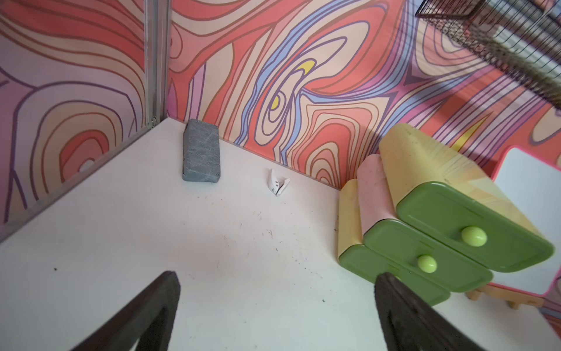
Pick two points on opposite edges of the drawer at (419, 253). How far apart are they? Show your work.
Physical size ≈ 19.4 cm
Endpoints: (372, 227), (480, 286)
Size in the image = √((480 − 372)² + (286 − 227)²) = 123 px
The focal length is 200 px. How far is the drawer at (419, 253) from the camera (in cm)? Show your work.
Distance from the camera = focal length × physical size ÷ size in the image = 200 × 19.4 ÷ 123 = 31.5 cm
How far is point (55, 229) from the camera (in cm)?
24.4
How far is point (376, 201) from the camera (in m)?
0.334
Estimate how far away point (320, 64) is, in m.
0.429
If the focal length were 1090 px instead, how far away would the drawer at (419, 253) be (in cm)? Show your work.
Distance from the camera = focal length × physical size ÷ size in the image = 1090 × 19.4 ÷ 123 = 171.9 cm
